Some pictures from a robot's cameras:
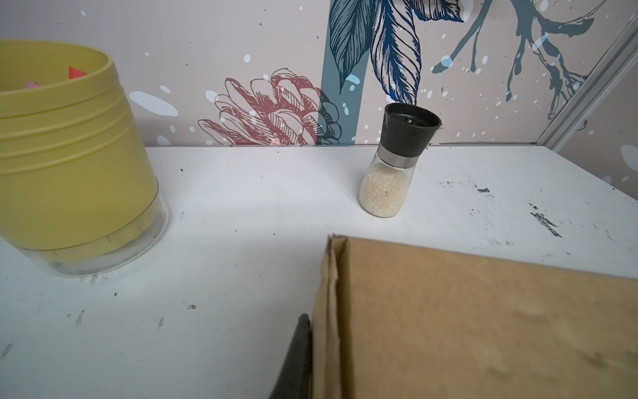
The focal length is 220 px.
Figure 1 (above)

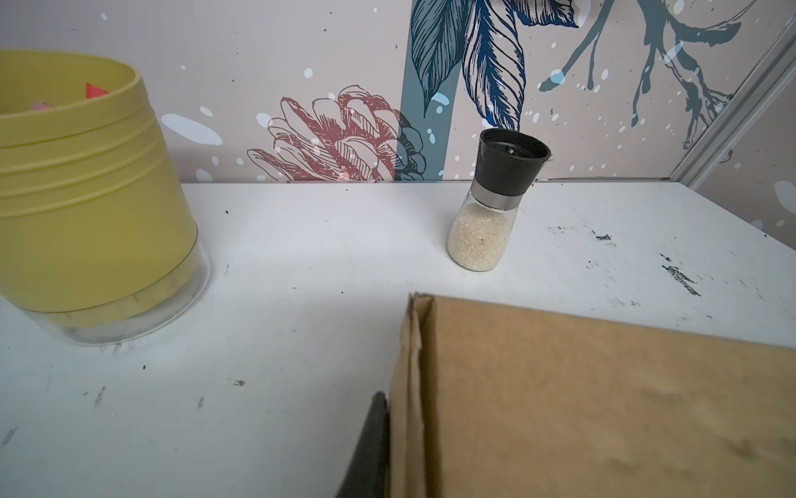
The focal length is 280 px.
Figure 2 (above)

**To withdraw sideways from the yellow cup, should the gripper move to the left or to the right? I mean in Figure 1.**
right

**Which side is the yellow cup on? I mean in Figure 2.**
left

